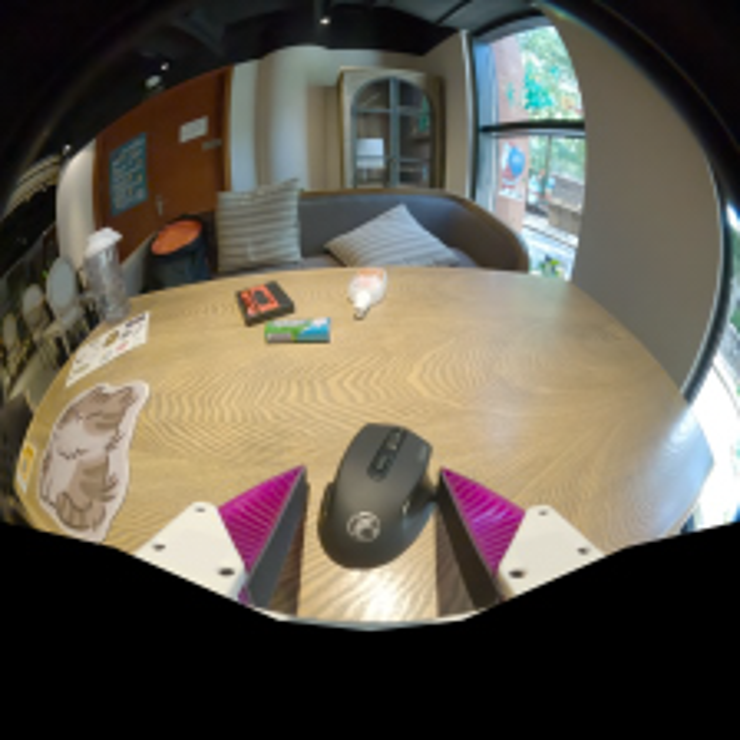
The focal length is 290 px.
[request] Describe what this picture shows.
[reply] A gripper with magenta and black fingers is around a black computer mouse on a wooden table holding a few small items, with a sofa, a cabinet and a window behind it.
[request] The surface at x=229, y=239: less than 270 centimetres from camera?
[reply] yes
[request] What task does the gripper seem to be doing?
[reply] Grasping a computer mouse
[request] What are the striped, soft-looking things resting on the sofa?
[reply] Cushions
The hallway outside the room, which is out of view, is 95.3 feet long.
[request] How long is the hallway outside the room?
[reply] 95.3 feet
